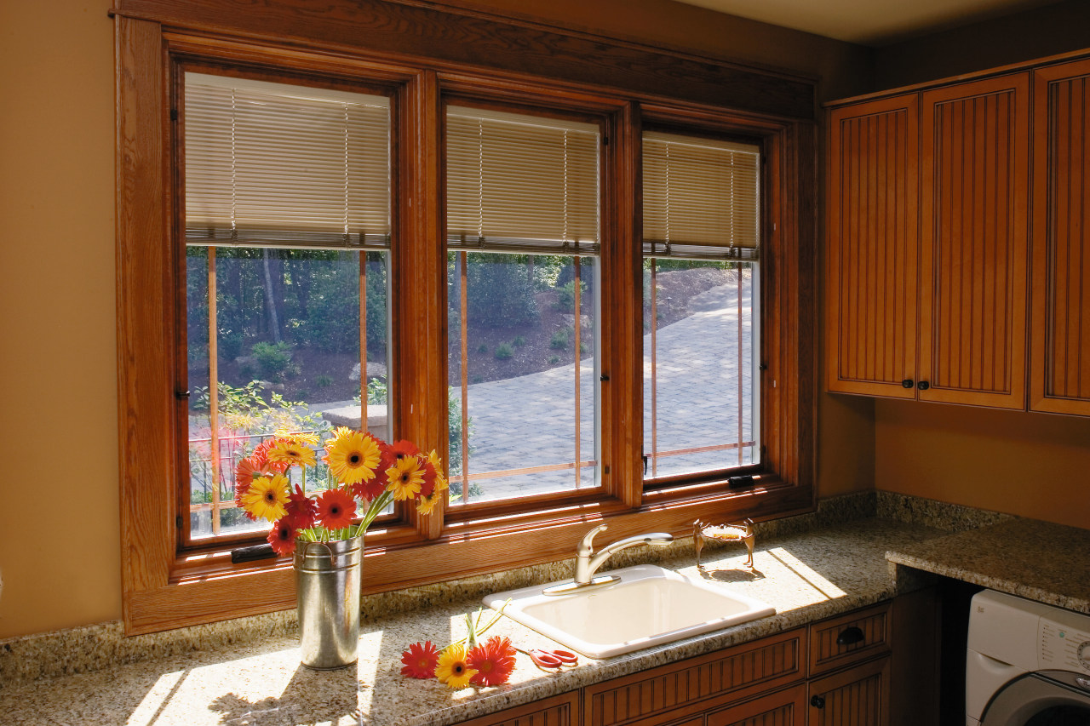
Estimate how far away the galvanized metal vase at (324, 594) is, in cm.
176.0
